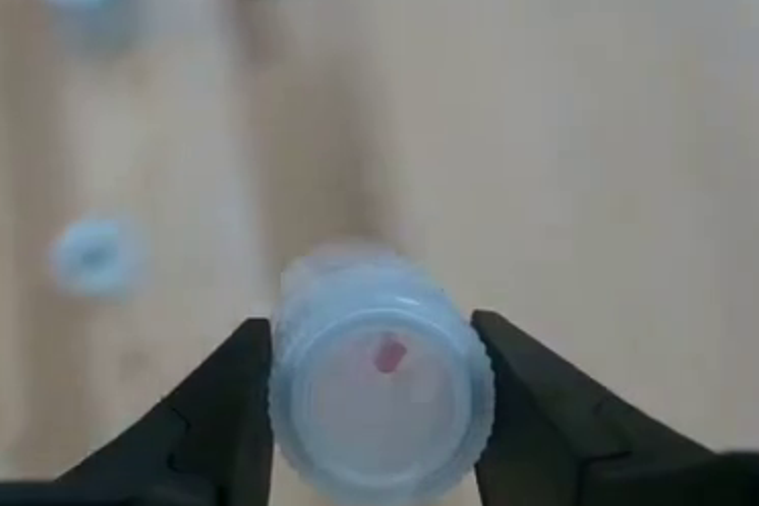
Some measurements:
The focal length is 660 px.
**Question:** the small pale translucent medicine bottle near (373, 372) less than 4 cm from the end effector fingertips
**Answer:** yes

